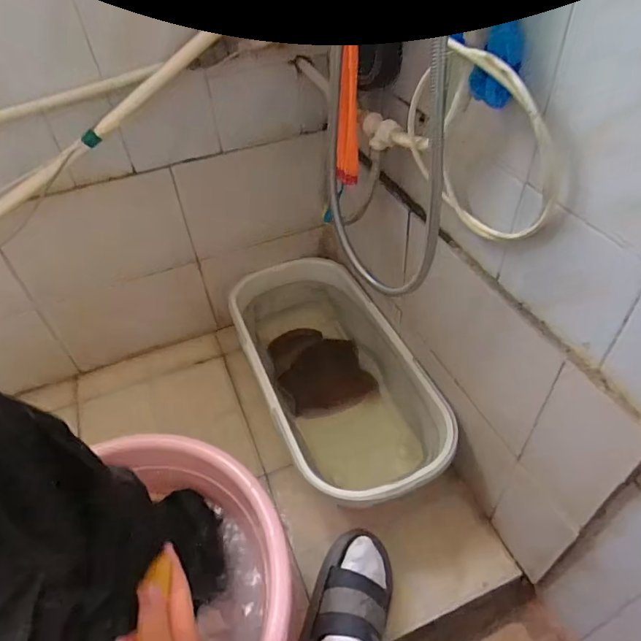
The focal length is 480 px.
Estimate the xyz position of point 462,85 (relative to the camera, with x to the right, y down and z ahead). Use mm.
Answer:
(136, -225, 463)

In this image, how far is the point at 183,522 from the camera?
2.176ft

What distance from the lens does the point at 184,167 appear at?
0.815 meters

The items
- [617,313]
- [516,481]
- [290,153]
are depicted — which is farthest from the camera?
[290,153]

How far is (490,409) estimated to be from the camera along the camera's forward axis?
639 millimetres

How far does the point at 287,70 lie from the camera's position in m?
0.782

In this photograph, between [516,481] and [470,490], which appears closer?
[516,481]

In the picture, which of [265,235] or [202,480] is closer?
[202,480]

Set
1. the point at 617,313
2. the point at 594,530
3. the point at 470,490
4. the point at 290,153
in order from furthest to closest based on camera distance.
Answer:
1. the point at 290,153
2. the point at 470,490
3. the point at 594,530
4. the point at 617,313

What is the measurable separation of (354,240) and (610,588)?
0.631 metres

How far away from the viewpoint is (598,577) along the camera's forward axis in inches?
22.22

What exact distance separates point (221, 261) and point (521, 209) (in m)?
0.607

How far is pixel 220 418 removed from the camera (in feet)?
2.939

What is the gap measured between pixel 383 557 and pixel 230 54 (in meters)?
0.759

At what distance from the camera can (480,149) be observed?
527 mm

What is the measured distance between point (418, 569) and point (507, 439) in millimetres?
251

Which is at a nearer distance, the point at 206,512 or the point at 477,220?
the point at 477,220

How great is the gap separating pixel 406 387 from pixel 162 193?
53.6cm

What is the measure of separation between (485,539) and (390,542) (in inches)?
5.73

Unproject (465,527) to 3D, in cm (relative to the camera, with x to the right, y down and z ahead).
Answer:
(22.4, 32.0, 74.9)

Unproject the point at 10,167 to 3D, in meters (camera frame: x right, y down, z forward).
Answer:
(-0.466, -0.230, 0.728)

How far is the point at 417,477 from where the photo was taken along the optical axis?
659mm

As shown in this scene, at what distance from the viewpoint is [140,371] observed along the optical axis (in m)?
1.004
